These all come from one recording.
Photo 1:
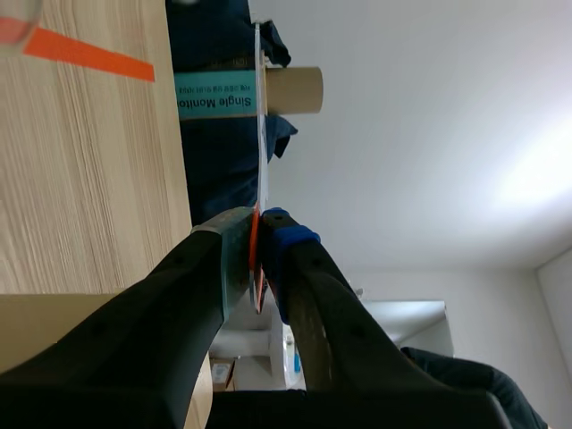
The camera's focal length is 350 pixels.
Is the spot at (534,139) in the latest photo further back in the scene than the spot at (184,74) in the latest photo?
Yes

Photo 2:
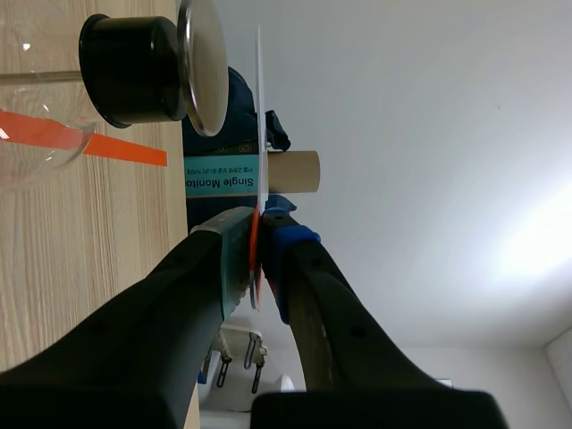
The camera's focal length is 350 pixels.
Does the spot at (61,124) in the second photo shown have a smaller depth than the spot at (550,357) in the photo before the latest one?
Yes

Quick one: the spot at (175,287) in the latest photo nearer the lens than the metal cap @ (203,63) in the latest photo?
Yes

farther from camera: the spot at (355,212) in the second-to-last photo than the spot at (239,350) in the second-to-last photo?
No

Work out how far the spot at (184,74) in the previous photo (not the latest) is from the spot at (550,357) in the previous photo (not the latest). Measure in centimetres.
~275cm

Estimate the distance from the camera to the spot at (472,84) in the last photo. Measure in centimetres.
~96cm

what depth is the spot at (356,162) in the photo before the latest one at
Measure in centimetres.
~144cm

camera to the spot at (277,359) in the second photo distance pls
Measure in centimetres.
~248cm

